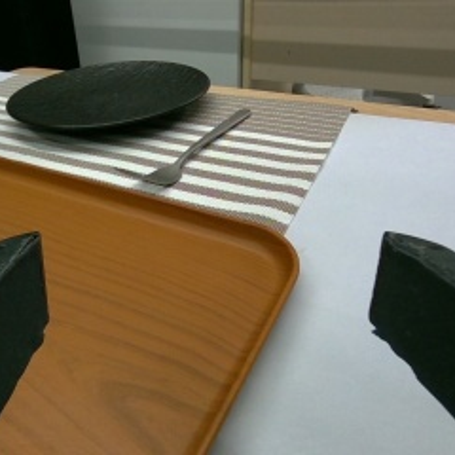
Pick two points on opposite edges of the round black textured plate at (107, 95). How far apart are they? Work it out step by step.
Actual size ≈ 20.4 cm
Edge pixels: (6, 108), (209, 82)
Apparent size = √((209 − 6)² + (108 − 82)²) = 205 px
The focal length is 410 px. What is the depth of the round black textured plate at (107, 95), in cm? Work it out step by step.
Depth = focal length × actual size / apparent size = 410 × 20.4 / 205 = 40.8 cm
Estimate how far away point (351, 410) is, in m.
0.15
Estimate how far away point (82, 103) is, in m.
0.44
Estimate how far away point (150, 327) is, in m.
0.19
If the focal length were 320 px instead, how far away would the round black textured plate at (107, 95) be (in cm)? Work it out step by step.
Depth = focal length × actual size / apparent size = 320 × 20.4 / 205 = 31.8 cm
